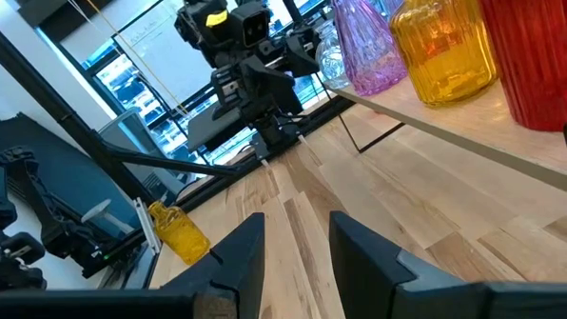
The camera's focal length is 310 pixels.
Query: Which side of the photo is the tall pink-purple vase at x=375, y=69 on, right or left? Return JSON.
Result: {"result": "right"}
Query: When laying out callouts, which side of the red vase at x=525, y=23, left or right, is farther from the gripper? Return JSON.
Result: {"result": "right"}
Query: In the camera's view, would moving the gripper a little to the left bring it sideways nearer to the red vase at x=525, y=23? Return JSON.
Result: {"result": "no"}
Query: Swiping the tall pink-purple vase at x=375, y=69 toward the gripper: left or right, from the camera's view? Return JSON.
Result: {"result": "left"}
